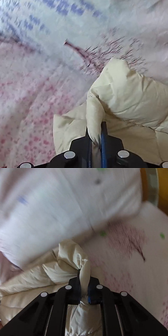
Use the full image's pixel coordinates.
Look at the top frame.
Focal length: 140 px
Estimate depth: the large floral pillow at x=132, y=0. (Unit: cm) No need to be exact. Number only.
14
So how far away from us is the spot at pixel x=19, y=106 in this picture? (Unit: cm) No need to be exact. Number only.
16
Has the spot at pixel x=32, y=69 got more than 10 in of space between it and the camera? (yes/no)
No.
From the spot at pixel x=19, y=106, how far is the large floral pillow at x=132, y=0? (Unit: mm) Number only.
183
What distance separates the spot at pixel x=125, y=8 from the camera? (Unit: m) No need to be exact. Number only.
0.15
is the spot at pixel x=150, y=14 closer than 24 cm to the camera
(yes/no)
Yes.
